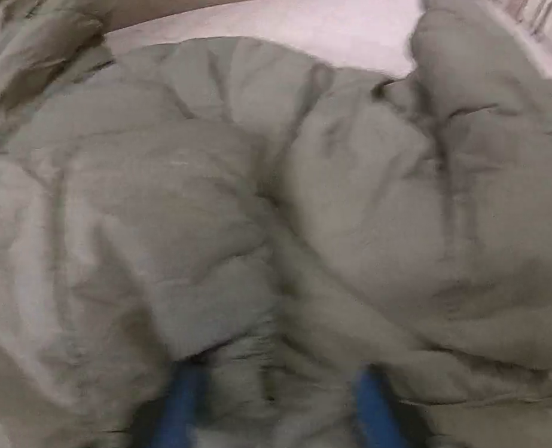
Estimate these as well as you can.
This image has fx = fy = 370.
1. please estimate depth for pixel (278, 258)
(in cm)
12.6cm.
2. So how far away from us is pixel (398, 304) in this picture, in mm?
114mm.
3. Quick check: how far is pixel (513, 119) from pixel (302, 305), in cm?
10.2cm.
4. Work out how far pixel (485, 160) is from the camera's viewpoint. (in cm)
11.4cm.
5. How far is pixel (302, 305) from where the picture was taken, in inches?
4.6in.
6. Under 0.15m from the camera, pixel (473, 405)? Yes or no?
Yes.
